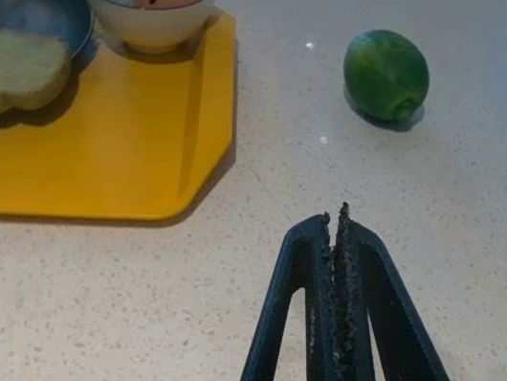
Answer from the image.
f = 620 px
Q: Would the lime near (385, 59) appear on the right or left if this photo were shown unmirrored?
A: Right.
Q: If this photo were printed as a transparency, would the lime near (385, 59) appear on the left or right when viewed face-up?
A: Right.
